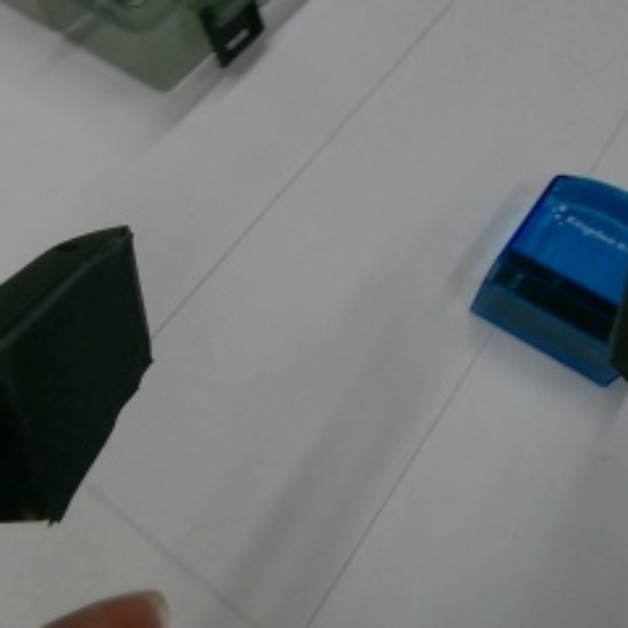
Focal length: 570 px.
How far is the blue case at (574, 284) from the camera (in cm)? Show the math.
Actual size ≈ 6.1 cm
Opposite edges: (537, 350), (627, 193)
Size in the image = sqrt((627 - 537)^2 + (350 - 193)^2) = 181 px
Distance = focal length * actual size / size in the image = 570 * 6.1 / 181 = 19.2 cm
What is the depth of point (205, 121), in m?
0.230
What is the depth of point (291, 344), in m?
0.190
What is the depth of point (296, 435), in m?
0.177
